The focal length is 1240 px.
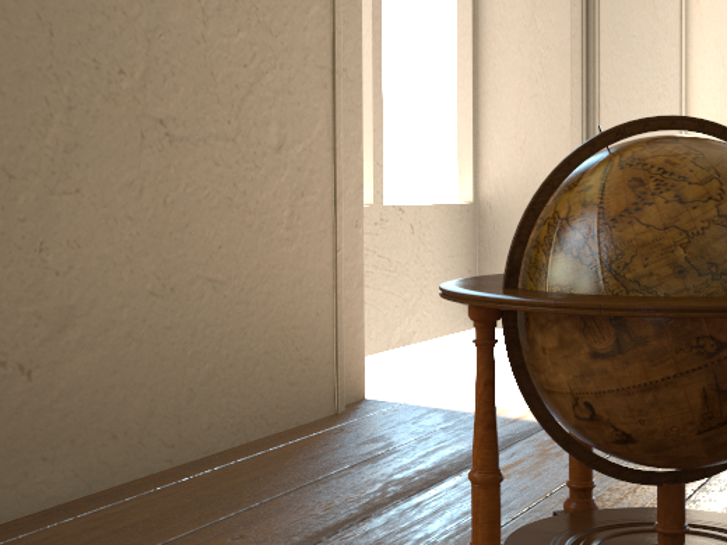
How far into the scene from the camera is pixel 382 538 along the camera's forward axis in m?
4.46

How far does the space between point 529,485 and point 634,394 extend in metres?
2.27

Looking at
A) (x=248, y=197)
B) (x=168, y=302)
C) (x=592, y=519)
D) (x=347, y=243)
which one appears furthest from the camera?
(x=347, y=243)

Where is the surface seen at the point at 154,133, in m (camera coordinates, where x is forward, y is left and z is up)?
(5.50, 0.92, 0.61)

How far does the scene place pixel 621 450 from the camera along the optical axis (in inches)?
127

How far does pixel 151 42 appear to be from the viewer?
547 centimetres

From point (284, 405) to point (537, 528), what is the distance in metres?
2.99

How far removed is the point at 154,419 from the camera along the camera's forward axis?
5.56 m

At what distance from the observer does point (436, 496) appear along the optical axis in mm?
5055

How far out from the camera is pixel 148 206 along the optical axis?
18.0ft

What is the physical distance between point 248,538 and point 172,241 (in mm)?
1649

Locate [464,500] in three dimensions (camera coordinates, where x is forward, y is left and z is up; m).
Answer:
(4.98, -0.41, -0.91)

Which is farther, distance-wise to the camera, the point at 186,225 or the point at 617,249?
the point at 186,225

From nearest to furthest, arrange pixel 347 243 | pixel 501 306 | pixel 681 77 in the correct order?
1. pixel 501 306
2. pixel 347 243
3. pixel 681 77

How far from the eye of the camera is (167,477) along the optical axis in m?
5.49

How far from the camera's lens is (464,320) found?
36.2 ft

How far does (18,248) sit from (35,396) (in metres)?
0.59

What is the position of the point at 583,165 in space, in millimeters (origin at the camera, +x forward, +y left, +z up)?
(3290, -590, 286)

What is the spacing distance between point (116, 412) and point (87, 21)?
1640mm

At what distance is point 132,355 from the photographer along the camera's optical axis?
17.7 feet

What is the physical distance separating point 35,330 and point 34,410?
31 cm

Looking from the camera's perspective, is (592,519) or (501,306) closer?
(501,306)

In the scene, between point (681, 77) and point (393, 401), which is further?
point (681, 77)
